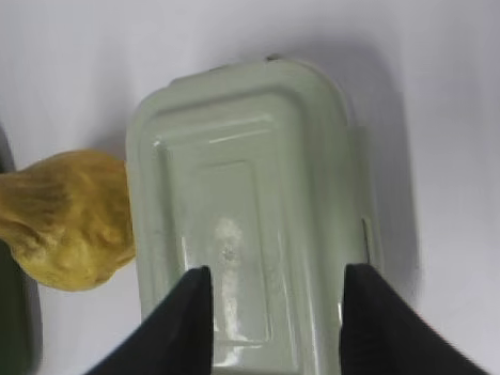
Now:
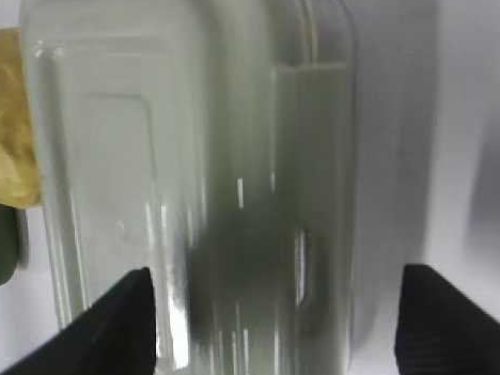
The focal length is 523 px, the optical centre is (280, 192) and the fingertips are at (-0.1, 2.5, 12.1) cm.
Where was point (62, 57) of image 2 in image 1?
[173, 146]
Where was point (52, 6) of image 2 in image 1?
[167, 116]
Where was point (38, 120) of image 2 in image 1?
[154, 191]
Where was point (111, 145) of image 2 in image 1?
[222, 194]
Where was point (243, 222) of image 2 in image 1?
[329, 223]
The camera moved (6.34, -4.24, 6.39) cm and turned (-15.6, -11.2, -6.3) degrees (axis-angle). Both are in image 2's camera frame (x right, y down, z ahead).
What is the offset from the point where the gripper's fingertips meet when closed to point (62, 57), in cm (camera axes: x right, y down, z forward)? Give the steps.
Match in image 1: (173, 146)
Lens distortion: small
With the camera's turn undone = (173, 146) rotated by (15.6, 11.2, 6.3) degrees = (288, -9)
Shift in x = 288 - 62 = 226 px
Pixels from centre = 288 - 280 = 8 px
Depth = (focal length * move right - pixels from centre * move ahead) / shift = (523 * 6.34 - 8 * 6.39) / 226 = (3315.82 - 51.12) / 226 = 3264.7 / 226 = 14.4 cm
Right of the camera = (x - centre x) * depth / focal length = (62 - 280) * 14.4 / 523 = -6.0 cm
Down from the camera = (y - centre y) * depth / focal length = (57 - 192) * 14.4 / 523 = -3.7 cm
Offset = (right, down, depth) - fingertips = (-6.0, -3.7, 14.4) - (-0.1, 2.5, 12.1) = (-5.9, -6.2, 2.3) cm
If I closed now, would that point be between the fingertips? no
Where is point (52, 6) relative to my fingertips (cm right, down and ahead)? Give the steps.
Match in image 1: (167, 116)
Lens distortion: small
With the camera's turn undone = (167, 116) rotated by (15.6, 11.2, 6.3) degrees = (284, -43)
Shift in x = 284 - 52 = 232 px
Pixels from centre = 284 - 280 = 4 px
Depth = (focal length * move right - pixels from centre * move ahead) / shift = (523 * 6.34 - 4 * 6.39) / 232 = (3315.82 - 25.56) / 232 = 3290.26 / 232 = 14.2 cm
Right of the camera = (x - centre x) * depth / focal length = (52 - 280) * 14.2 / 523 = -6.2 cm
Down from the camera = (y - centre y) * depth / focal length = (6 - 192) * 14.2 / 523 = -5.1 cm
Offset = (right, down, depth) - fingertips = (-6.2, -5.1, 14.2) - (-0.1, 2.5, 12.1) = (-6.1, -7.6, 2.1) cm
If I closed now, would that point be between the fingertips? no
